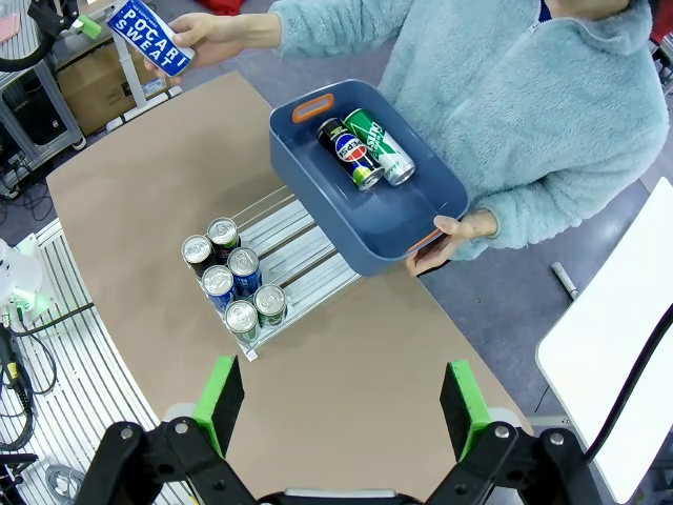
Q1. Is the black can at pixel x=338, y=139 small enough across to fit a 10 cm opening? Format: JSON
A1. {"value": true}

